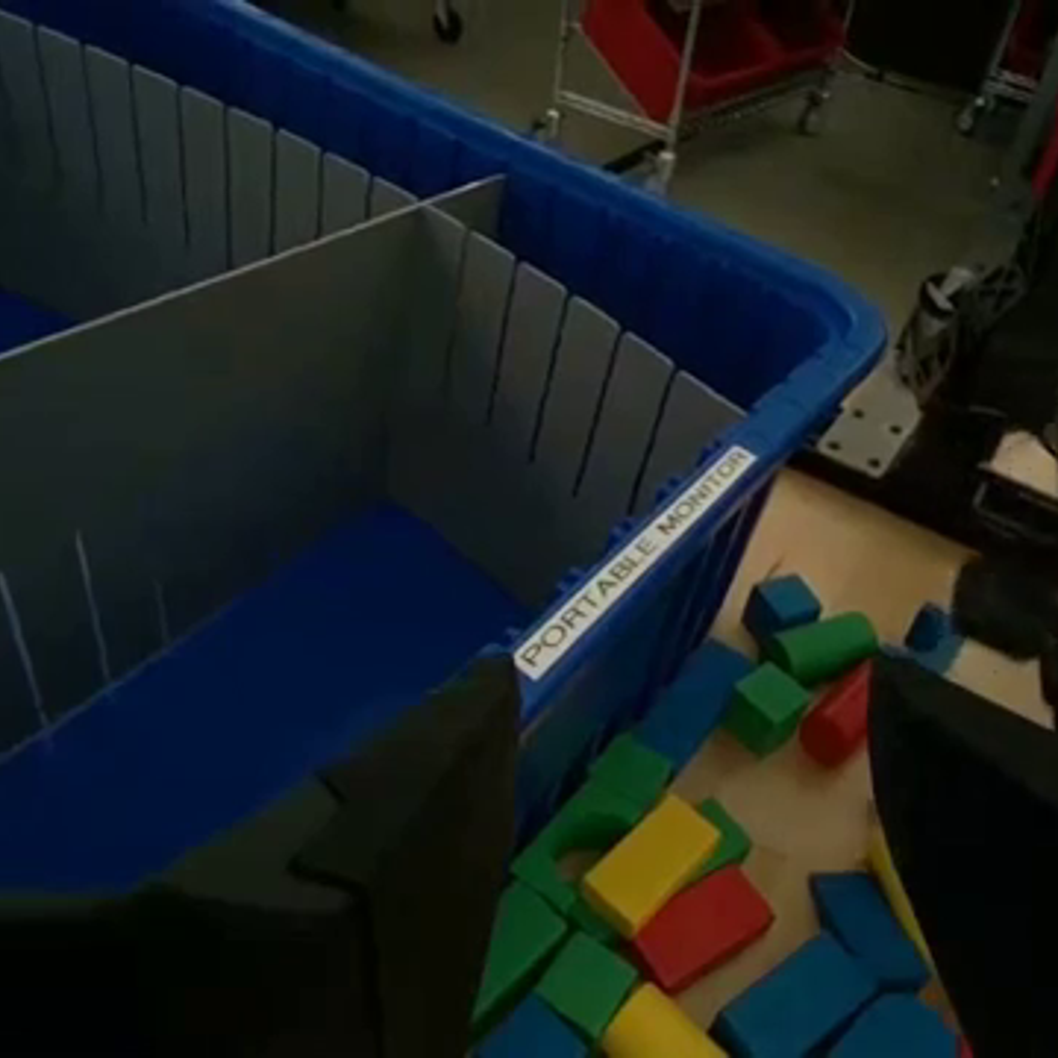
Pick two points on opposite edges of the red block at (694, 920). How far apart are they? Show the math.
Actual size ≈ 3.1 cm
Endpoints: (677, 894), (722, 960)
Apparent size = √((722 - 677)² + (960 - 894)²) = 80 px
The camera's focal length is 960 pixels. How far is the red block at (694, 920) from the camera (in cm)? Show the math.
Depth = focal length · actual size / apparent size = 960 · 3.1 / 80 = 37.2 cm
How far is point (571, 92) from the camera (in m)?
3.344
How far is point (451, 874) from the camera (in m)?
0.076
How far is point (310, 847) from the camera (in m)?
0.063
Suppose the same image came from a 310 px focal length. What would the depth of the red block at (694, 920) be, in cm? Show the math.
Depth = focal length · actual size / apparent size = 310 · 3.1 / 80 = 12.0 cm
